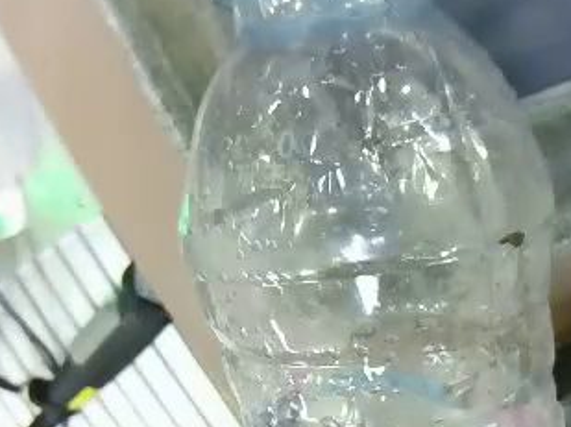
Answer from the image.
Query: Estimate the distance between the camera and the bottle at [374, 304]. [inches]
Result: 3.2 in
Query: Give me the depth of the surface at [30, 159]. [inches]
Result: 20.1 in
Query: What distance is the surface at [89, 121] from the camera at (inches)?
Result: 13.2 in
Query: camera to the surface at [124, 80] distance pls
[inches]
Result: 12.6 in
Query: What's the spatial distance between the bottle at [374, 304] and the surface at [466, 283] (inches)?
Result: 0.5 in
Query: Between the surface at [65, 357] and the surface at [316, 365], what's closest to the camera?
Result: The surface at [316, 365]
